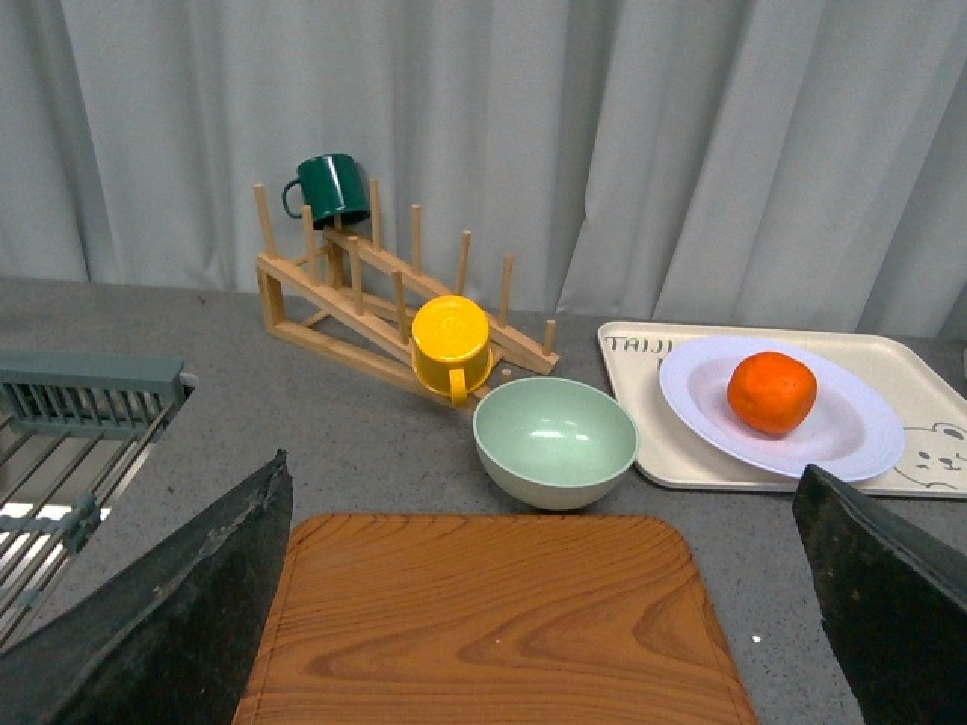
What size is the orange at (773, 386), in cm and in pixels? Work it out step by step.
Actual size: about 7.5 cm
Edge pixels: (753, 428), (789, 356)
Size in the image = sqrt((789 - 753)^2 + (428 - 356)^2) = 80 px
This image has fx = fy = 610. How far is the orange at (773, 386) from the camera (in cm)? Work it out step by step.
Distance from the camera = focal length * actual size / size in the image = 610 * 7.5 / 80 = 57.2 cm
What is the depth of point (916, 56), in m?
0.60
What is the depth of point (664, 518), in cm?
49.6
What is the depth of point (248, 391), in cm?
60.9
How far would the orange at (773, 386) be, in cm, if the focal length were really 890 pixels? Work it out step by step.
Distance from the camera = focal length * actual size / size in the image = 890 * 7.5 / 80 = 83.4 cm
